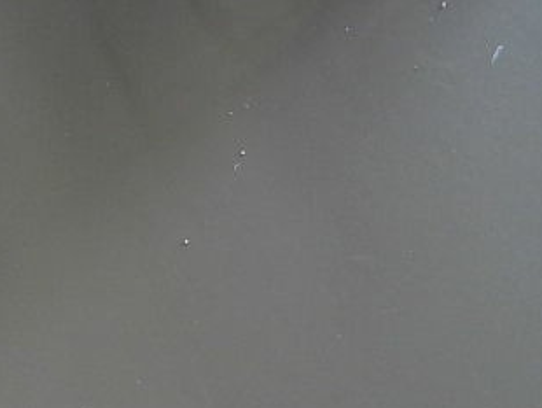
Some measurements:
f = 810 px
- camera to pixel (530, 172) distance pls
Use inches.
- About 15.7 in.
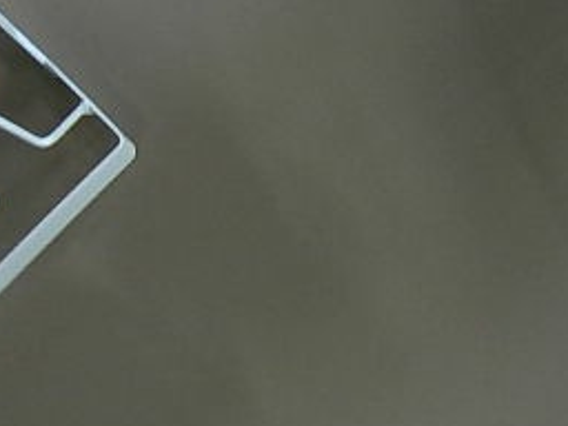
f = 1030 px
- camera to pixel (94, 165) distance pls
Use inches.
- About 18.4 in.
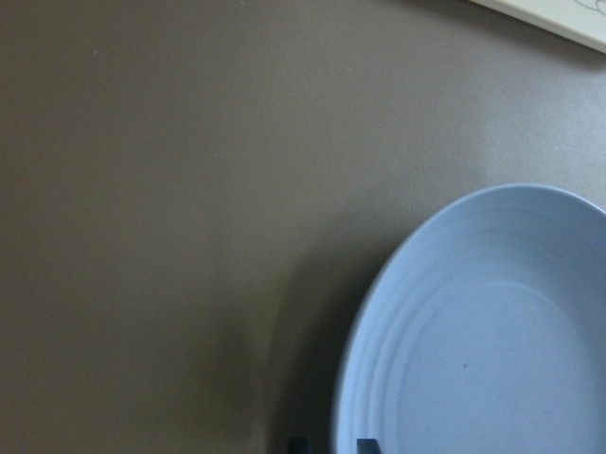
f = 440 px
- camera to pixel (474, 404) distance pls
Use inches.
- About 8.2 in.
